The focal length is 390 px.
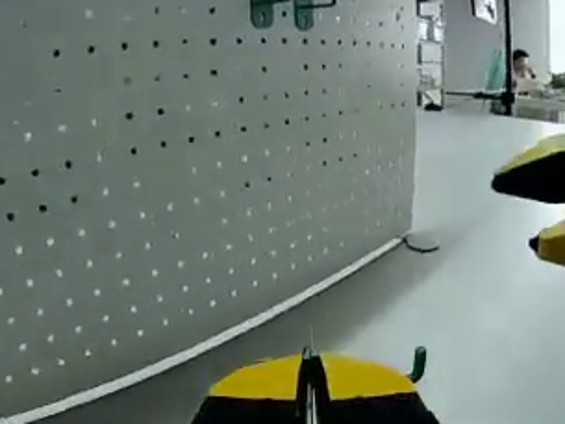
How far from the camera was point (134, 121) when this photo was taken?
268 mm

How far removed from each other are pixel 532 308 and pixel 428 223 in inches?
10.59

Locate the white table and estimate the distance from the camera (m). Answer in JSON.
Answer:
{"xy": [506, 339], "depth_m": 0.338}

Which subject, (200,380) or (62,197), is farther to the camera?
(200,380)

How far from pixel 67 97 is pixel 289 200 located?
0.773 feet

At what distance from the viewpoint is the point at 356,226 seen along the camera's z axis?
19.16 inches

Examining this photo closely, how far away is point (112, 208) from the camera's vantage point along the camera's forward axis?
275mm

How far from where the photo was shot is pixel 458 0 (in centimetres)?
450.8

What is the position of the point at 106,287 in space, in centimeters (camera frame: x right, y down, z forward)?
(-14.0, 6.3, 28.7)

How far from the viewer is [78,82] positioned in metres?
0.232

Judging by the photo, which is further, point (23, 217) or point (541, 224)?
point (541, 224)

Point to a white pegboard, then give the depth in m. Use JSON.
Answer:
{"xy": [80, 173], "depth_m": 0.251}

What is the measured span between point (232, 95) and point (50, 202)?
17.1cm

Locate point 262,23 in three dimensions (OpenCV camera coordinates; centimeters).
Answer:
(-2.0, -16.4, 31.4)

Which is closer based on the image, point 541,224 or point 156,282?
point 156,282

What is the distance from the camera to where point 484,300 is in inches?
16.02

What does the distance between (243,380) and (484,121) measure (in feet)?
5.966

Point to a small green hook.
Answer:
[419,361]

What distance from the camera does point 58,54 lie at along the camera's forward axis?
0.711 feet

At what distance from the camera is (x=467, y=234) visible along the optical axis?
22.51 inches
